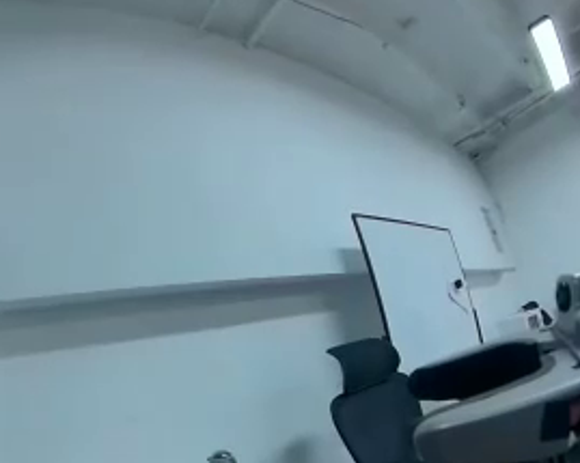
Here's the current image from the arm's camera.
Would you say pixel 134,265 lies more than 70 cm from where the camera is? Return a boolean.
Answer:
true
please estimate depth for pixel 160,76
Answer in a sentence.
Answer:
The depth of pixel 160,76 is 150.3 cm.
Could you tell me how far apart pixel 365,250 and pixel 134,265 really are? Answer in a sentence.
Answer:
The distance separating pixel 365,250 and pixel 134,265 is roughly 104.3 cm.
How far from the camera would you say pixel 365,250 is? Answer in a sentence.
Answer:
From where the picture was taken, pixel 365,250 is about 158.8 cm away.
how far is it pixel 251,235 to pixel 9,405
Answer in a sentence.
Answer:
A straight line from pixel 251,235 to pixel 9,405 would be 109.9 cm long.
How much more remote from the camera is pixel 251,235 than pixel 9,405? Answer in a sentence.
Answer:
Along the depth axis, pixel 251,235 lies beyond pixel 9,405 by 73.2 cm.
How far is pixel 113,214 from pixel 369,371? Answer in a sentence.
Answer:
The direct distance between pixel 113,214 and pixel 369,371 works out to 104.0 cm.
